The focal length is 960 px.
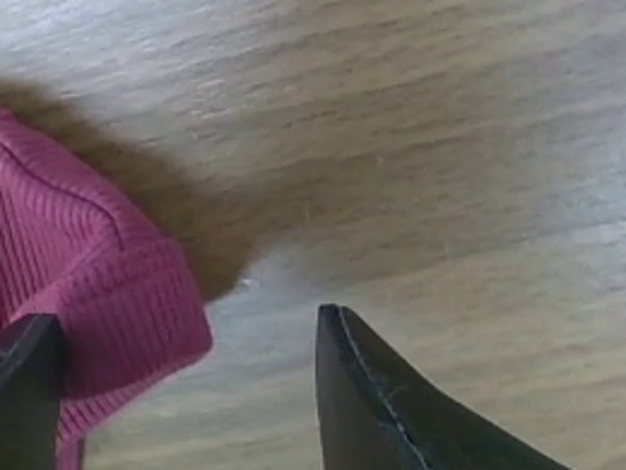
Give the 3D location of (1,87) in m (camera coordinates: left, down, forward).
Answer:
(0.057, -0.027, 0.168)

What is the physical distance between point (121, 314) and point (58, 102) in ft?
0.132

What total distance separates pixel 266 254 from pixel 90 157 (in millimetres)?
37

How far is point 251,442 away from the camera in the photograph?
19.0 centimetres

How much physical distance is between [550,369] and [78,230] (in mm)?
88

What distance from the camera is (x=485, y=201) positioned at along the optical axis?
0.166 meters

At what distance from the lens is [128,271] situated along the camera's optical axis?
6.28 inches

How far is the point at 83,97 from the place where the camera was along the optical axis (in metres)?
0.167

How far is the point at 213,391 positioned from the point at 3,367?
77 millimetres

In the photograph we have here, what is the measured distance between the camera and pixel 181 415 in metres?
0.189

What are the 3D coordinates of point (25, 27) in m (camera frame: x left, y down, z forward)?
(0.051, -0.037, 0.163)

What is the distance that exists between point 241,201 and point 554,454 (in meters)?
0.075

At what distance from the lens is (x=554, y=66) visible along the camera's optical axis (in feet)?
0.512

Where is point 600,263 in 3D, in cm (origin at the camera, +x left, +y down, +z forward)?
(-4.9, 0.5, 16.8)

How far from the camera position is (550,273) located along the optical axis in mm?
169

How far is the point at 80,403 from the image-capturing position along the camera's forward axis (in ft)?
0.552

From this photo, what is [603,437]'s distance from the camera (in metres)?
0.180

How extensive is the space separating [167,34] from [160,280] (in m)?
0.042
